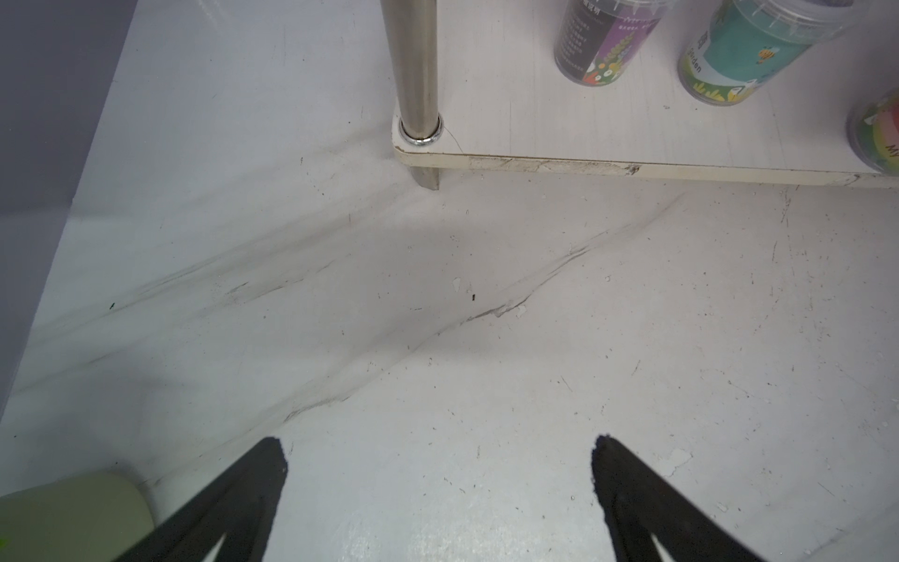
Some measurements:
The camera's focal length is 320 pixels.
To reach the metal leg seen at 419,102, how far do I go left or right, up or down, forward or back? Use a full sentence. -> Getting the fingertips onto the metal leg seen at 419,102 requires moving 1.3 cm left, 9.0 cm up and 14.7 cm forward.
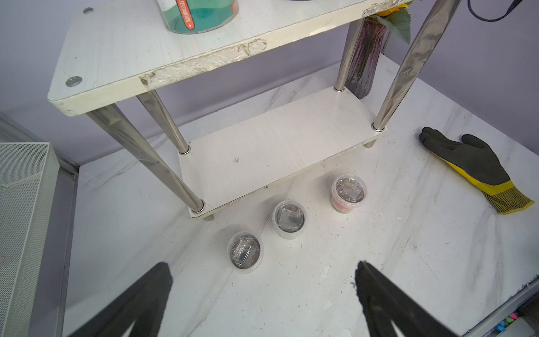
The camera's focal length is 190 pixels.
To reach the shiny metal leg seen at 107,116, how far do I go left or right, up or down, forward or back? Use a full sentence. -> Getting the fingertips onto the shiny metal leg seen at 107,116 requires moving 15.1 cm left, 4.6 cm up and 12.0 cm forward.
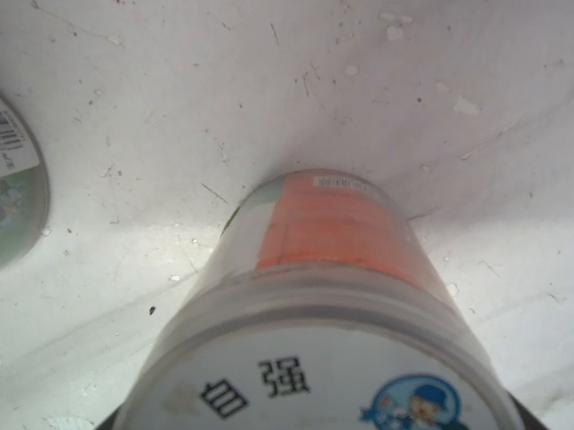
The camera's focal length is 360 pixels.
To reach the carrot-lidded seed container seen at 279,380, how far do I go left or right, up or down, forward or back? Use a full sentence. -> Getting the fingertips onto the carrot-lidded seed container seen at 279,380 requires moving 0.6 cm left, 3.6 cm up and 2.1 cm back.
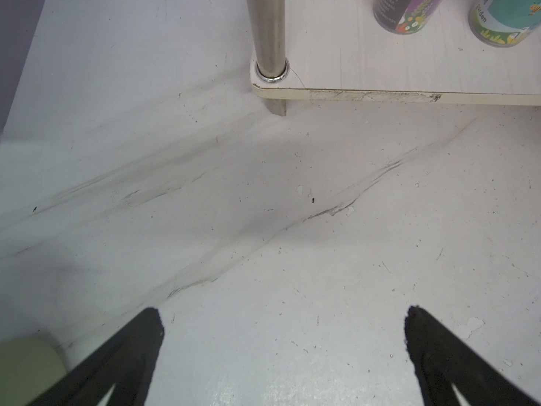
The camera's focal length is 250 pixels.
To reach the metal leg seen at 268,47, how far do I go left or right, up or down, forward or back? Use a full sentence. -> Getting the fingertips onto the metal leg seen at 268,47 requires moving 1.3 cm left, 8.7 cm up and 14.9 cm forward.
